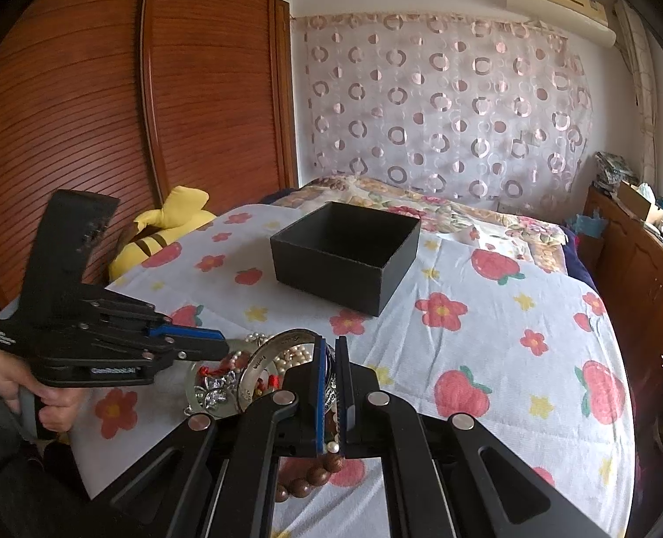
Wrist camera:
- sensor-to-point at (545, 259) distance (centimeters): 80.8
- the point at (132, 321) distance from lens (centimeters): 16.2
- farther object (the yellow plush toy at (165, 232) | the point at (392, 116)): point at (392, 116)
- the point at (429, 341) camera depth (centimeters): 22.7
